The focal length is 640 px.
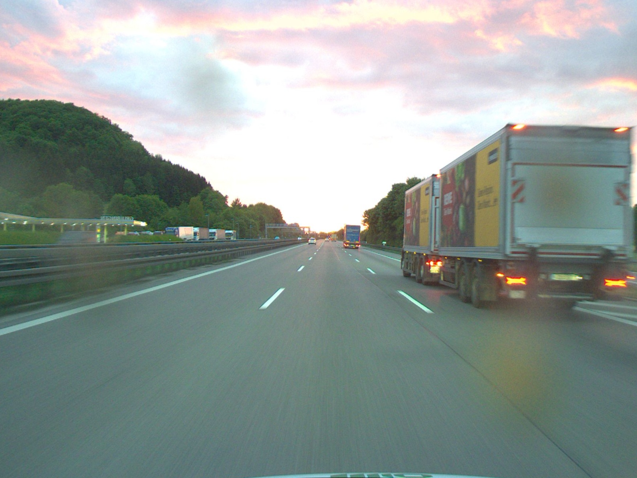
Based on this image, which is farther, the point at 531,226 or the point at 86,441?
the point at 531,226

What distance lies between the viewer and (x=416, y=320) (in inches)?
519

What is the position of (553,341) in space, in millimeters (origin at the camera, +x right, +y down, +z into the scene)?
(3807, 1590, 10270)

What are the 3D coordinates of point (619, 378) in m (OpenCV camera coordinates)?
(3.56, 1.57, 7.45)

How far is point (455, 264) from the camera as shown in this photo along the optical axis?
18554mm

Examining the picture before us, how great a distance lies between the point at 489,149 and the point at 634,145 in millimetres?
3204

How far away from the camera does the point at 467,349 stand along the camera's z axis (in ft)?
30.8

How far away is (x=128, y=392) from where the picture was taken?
6.66m

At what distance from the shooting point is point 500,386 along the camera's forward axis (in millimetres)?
6944

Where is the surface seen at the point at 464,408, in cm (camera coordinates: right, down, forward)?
(138, 153, 606)

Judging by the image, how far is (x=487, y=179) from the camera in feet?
46.6

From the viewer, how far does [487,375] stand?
24.9 feet

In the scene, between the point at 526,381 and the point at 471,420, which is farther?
the point at 526,381

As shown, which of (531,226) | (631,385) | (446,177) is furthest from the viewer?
(446,177)

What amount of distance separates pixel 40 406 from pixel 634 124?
35.4 ft

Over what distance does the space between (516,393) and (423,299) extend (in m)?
11.6

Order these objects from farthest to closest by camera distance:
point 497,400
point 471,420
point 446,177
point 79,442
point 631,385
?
point 446,177 > point 631,385 > point 497,400 > point 471,420 > point 79,442

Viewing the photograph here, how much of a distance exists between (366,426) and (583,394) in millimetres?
2604

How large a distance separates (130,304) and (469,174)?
8886 millimetres

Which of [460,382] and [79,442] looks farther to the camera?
[460,382]

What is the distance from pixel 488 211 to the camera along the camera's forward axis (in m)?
14.1

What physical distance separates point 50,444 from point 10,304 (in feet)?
34.1

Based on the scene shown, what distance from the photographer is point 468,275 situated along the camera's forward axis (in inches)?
650
